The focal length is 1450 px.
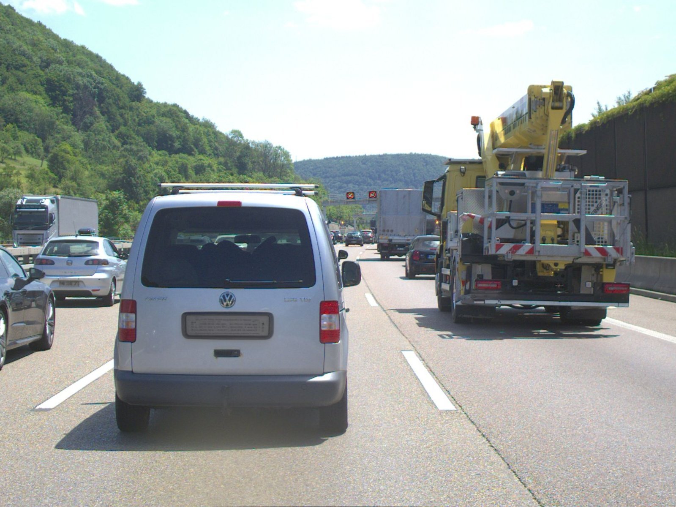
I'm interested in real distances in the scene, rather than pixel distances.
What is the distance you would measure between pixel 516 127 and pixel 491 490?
752 inches

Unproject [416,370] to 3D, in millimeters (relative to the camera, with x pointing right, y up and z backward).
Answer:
(859, -1276, -15934)

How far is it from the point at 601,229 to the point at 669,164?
24.8 m

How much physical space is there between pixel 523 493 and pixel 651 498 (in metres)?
0.73

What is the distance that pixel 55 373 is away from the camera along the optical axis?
15.5 metres

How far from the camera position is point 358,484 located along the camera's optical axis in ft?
28.7

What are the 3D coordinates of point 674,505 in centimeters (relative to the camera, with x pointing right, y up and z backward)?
(189, -141, -817)

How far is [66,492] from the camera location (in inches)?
331

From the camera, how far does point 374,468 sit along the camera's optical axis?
929cm

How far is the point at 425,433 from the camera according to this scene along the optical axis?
11.0 m

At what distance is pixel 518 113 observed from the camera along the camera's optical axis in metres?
25.6

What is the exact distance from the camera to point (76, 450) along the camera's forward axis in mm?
10097

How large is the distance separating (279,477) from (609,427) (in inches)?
131

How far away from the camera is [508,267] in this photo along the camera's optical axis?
75.8 feet

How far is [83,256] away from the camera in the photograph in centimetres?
2862

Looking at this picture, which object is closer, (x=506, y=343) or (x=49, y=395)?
(x=49, y=395)

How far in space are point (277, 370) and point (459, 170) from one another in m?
19.0

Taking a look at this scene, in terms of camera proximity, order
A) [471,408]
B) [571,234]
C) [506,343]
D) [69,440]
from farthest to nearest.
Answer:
[571,234] → [506,343] → [471,408] → [69,440]

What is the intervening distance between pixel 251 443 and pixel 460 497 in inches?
94.0

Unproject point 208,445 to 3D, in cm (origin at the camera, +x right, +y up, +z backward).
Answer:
(-92, -134, -1021)

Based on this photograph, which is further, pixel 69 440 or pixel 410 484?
pixel 69 440

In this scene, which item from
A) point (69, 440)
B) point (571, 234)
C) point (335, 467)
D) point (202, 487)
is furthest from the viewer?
point (571, 234)
